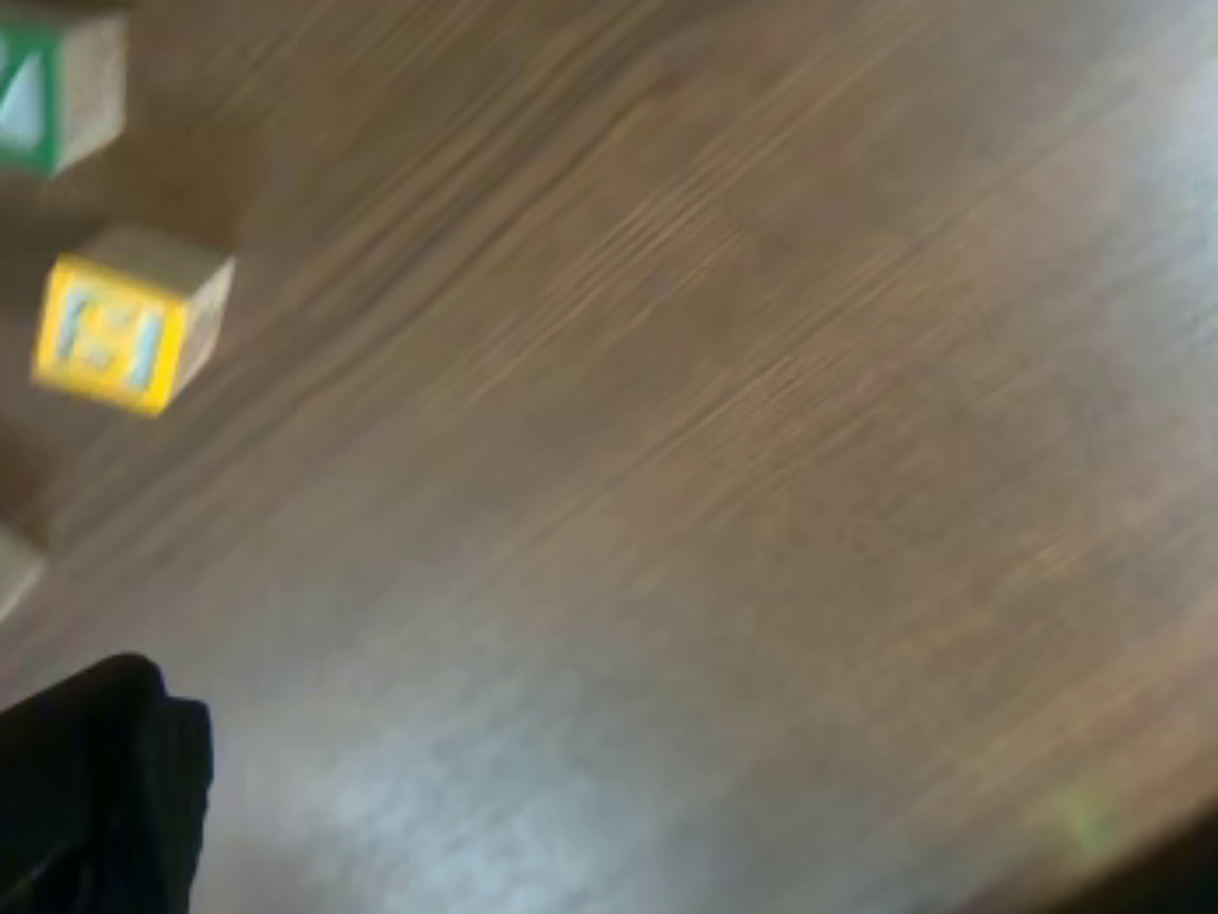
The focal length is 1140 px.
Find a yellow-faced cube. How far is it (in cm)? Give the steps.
Pixel: (141, 285)
Edge pixels: (105, 401), (153, 237)
Size in the image = sqrt((153 - 105)^2 + (401 - 237)^2) = 171 px
Real size: about 4.1 cm
Distance = focal length * real size / size in the image = 1140 * 4.1 / 171 = 27.3 cm
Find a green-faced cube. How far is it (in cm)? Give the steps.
Pixel: (19, 57)
Edge pixels: (19, 1), (19, 169)
Size in the image = 169 - 1 = 168 px
Real size: about 3.6 cm
Distance = focal length * real size / size in the image = 1140 * 3.6 / 168 = 24.4 cm
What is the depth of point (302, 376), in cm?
30.2
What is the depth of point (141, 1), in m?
0.262
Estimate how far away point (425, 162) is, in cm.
28.0
